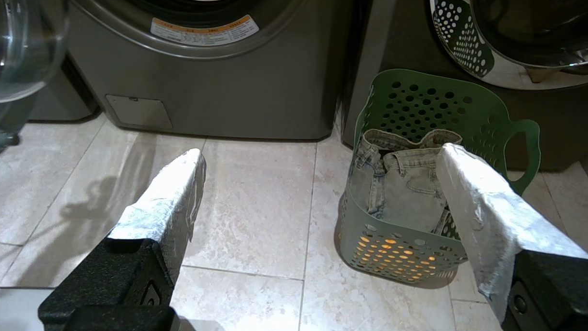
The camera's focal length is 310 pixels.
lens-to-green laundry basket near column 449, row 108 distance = 726 millimetres
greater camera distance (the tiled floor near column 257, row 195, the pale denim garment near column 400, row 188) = The tiled floor
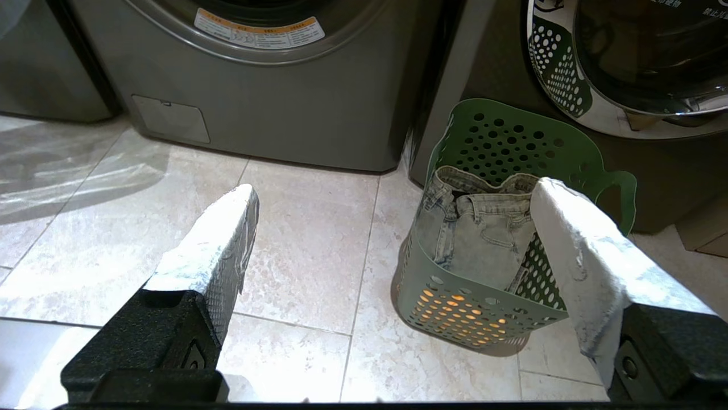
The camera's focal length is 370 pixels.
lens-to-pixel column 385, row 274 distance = 821 millimetres
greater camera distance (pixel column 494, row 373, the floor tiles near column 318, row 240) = The floor tiles near column 318, row 240
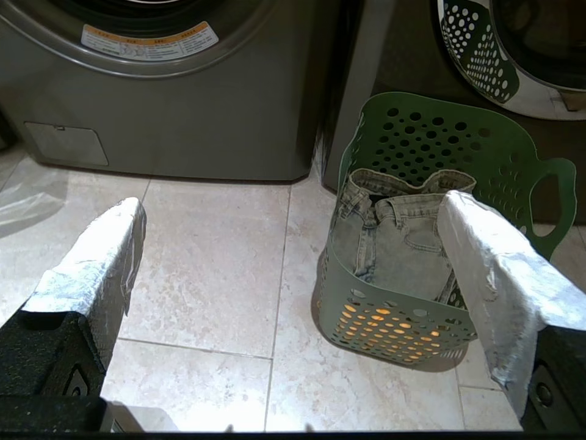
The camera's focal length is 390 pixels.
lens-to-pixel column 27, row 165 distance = 937 millimetres
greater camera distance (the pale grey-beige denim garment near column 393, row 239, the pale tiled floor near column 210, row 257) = The pale tiled floor
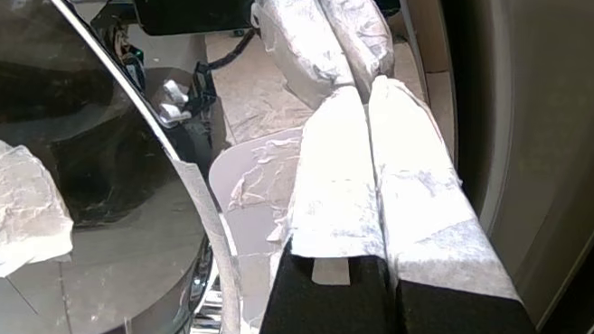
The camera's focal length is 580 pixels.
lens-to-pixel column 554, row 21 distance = 147 millimetres
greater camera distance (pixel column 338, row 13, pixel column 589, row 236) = Pixel column 589, row 236
